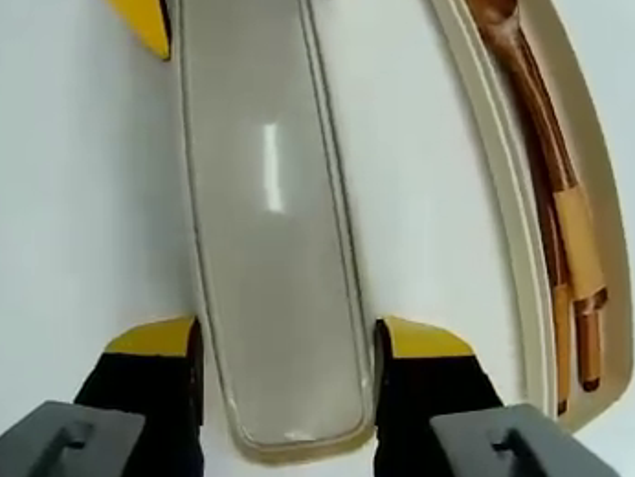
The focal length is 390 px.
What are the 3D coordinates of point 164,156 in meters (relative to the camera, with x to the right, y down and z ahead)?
(-0.053, -0.027, 0.125)

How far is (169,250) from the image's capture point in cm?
12.5

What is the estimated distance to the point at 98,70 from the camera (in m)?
0.121

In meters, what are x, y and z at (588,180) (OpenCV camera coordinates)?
(0.113, -0.017, 0.132)

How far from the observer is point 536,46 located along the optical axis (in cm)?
13.3

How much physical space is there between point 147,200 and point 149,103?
1.40 inches

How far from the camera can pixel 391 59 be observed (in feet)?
0.439

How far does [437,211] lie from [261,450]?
0.106 meters

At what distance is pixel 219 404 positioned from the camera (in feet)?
0.419

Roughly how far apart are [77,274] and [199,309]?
1.85 inches

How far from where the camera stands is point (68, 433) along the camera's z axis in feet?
0.181

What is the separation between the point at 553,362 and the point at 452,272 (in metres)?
0.056

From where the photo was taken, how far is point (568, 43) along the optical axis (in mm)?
121

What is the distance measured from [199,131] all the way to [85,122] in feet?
0.152

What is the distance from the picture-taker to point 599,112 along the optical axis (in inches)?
5.79

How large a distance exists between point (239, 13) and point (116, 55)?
51mm

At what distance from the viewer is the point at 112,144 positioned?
4.82 inches

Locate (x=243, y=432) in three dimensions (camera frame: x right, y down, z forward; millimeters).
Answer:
(-24, 71, 126)
